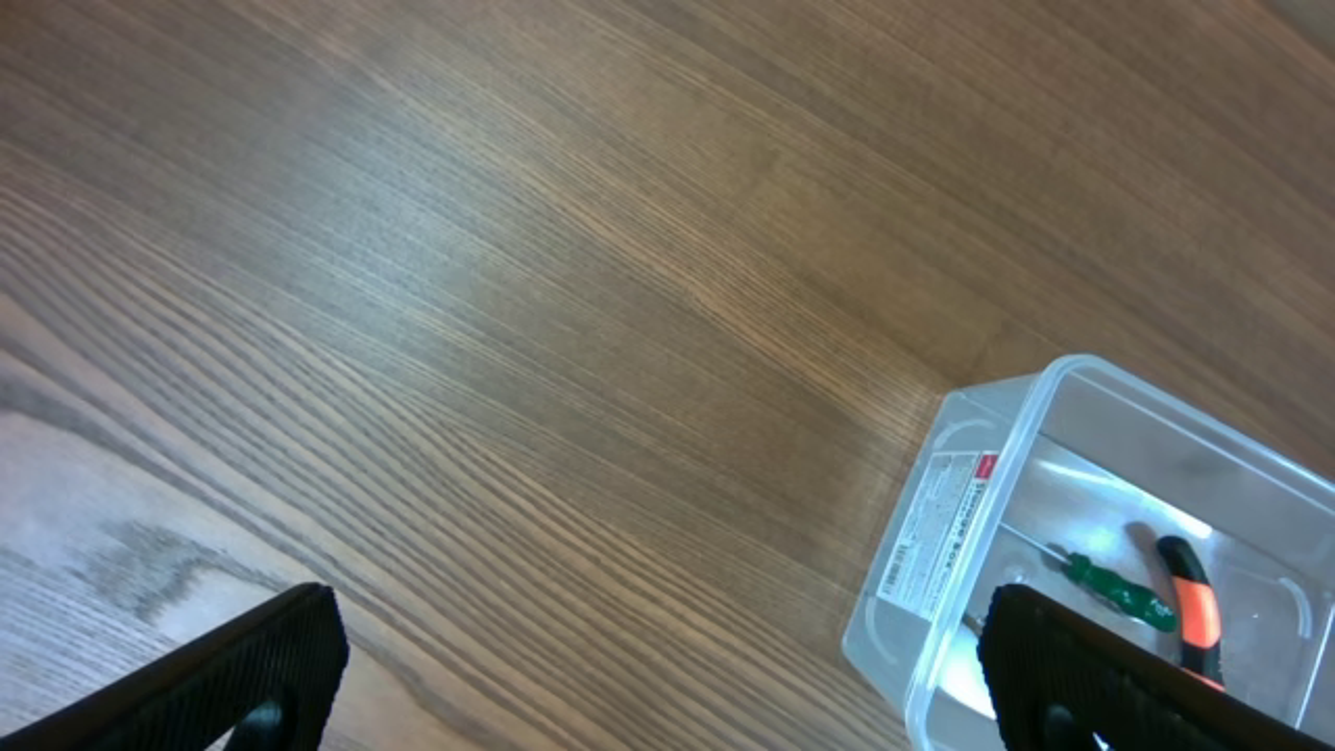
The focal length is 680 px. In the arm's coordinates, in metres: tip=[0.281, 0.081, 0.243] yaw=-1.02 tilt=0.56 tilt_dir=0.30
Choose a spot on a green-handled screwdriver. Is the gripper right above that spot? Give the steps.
Green-handled screwdriver: at (1133, 597)
Where the gripper would land: (591, 484)
Error right in the image ~ 0.307 m
Error up in the image ~ -0.065 m
Image right, in the arm's axes = (cos(yaw), sin(yaw)) = (cos(-1.02), sin(-1.02)) = (0.523, -0.852)
Image up, in the arm's axes = (-sin(yaw), cos(yaw)) = (0.852, 0.523)
Move = error right * image right + error up * image up = 0.307 * (0.523, -0.852) + (-0.065) * (0.852, 0.523) = (0.105, -0.296) m
Target = tip + move = (0.281, 0.081) + (0.105, -0.296) = (0.386, -0.215) m
Length of the move = sqrt(0.105**2 + (-0.296)**2) = 0.314 m
Lined up (within 0.02 m)? 0.314 >= 0.02, so no
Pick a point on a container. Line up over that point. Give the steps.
Container: at (1073, 462)
Where the gripper would land: (591, 484)
Error right in the image ~ 0.277 m
Error up in the image ~ 0.011 m
Image right, in the arm's axes = (cos(yaw), sin(yaw)) = (cos(-1.02), sin(-1.02)) = (0.523, -0.852)
Image up, in the arm's axes = (-sin(yaw), cos(yaw)) = (0.852, 0.523)
Move = error right * image right + error up * image up = 0.277 * (0.523, -0.852) + 0.011 * (0.852, 0.523) = (0.154, -0.230) m
Target = tip + move = (0.281, 0.081) + (0.154, -0.230) = (0.435, -0.149) m
Length of the move = sqrt(0.154**2 + (-0.230)**2) = 0.277 m
Lined up before the move (within 0.02 m)? 0.277 >= 0.02, so no
